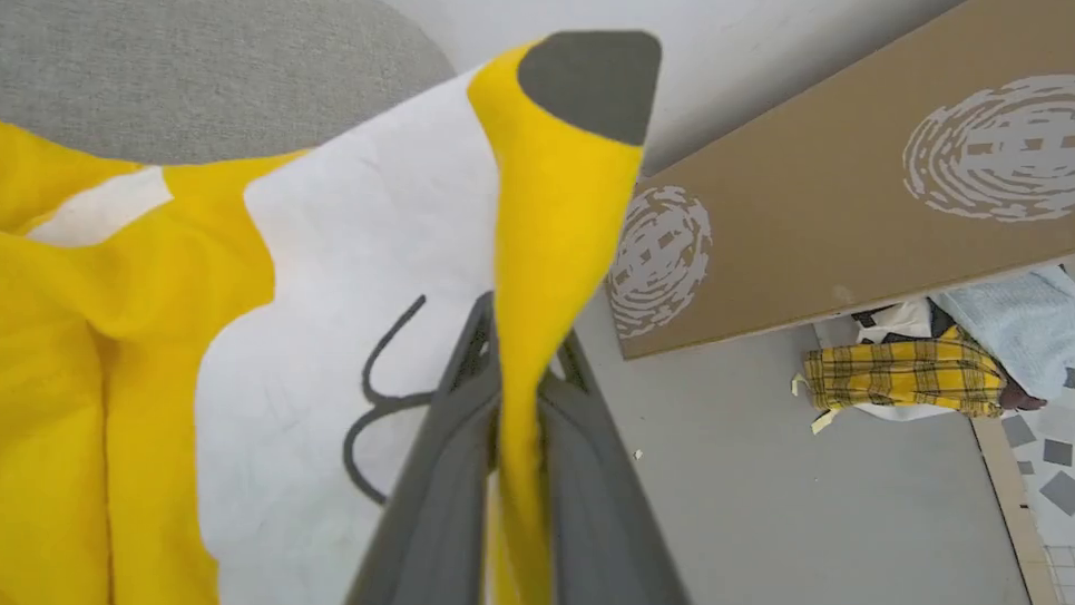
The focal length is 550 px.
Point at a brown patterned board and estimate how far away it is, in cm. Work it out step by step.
Location: (920, 171)
Endpoints: (892, 43), (1018, 268)
Span in the image = sqrt((1018 - 892)^2 + (268 - 43)^2) = 258 px
True span: about 22.4 cm
Depth = focal length * true span / span in the image = 550 * 22.4 / 258 = 47.8 cm
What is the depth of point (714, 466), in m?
0.882
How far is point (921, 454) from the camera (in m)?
1.301
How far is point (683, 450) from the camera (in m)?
0.855
